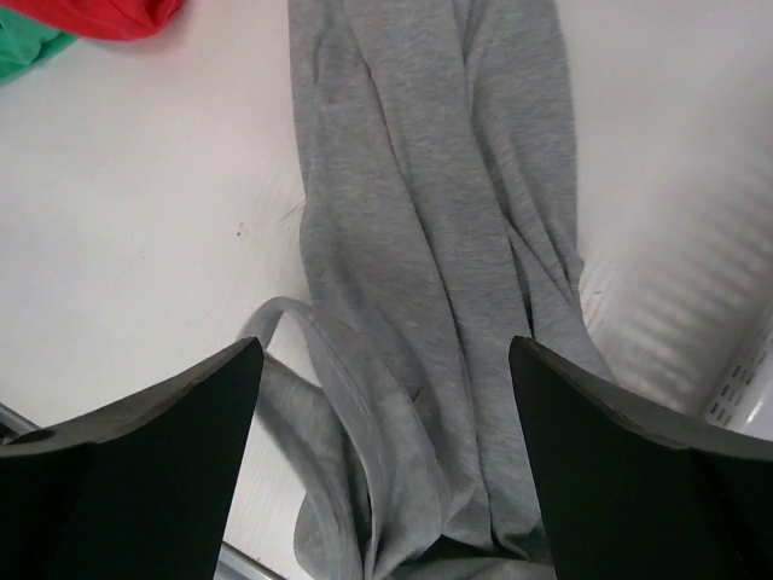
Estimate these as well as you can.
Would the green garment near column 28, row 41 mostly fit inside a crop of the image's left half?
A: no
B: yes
B
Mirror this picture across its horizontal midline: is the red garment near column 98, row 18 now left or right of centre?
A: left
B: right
A
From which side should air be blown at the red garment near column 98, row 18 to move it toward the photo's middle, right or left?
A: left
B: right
A
